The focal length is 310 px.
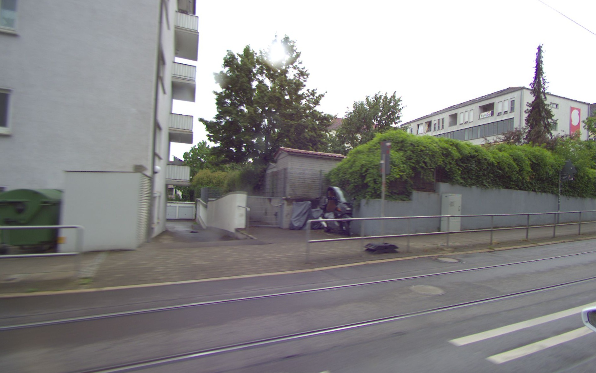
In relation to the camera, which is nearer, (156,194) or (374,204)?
(374,204)

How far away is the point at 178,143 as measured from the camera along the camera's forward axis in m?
20.1

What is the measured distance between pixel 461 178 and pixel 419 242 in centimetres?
499

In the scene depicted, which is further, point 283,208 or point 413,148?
point 283,208

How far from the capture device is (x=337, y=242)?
8831mm

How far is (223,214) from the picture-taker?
1541 cm

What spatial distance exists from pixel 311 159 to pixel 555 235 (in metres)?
9.73

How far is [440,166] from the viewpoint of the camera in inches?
488

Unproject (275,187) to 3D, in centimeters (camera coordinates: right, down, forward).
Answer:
(-122, -6, 1497)

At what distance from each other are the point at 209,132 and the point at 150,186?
1152 centimetres

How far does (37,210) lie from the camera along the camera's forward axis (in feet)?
22.8

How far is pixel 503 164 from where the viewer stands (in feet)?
45.6

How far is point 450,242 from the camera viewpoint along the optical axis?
902 cm

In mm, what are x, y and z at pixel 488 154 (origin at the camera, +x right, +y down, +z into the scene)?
(8171, -1421, 13296)

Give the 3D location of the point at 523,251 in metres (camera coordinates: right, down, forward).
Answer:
(6.08, 1.65, 8.32)

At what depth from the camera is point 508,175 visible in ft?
46.7

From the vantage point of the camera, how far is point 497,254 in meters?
7.63

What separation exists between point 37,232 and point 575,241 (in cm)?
1535

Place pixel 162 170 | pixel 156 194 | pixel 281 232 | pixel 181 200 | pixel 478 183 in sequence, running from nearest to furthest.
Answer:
pixel 281 232 < pixel 478 183 < pixel 156 194 < pixel 162 170 < pixel 181 200

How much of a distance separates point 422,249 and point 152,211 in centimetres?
1062

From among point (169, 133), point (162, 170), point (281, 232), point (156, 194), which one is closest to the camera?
point (281, 232)

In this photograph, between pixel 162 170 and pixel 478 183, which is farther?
pixel 162 170

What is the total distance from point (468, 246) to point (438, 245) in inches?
33.0
